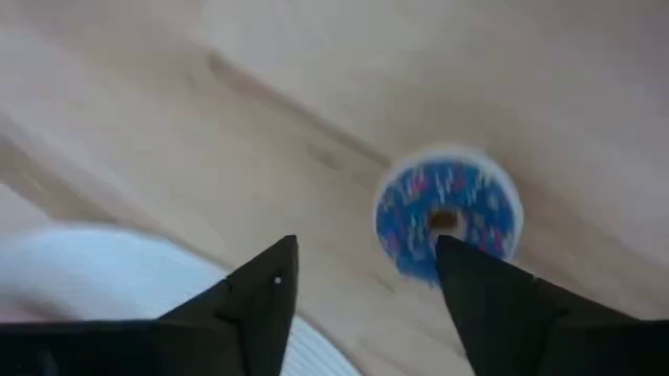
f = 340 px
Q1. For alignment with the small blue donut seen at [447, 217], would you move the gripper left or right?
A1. Right for the small blue donut seen at [447, 217].

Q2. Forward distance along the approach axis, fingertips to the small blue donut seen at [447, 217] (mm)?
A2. About 6 millimeters along the axis.

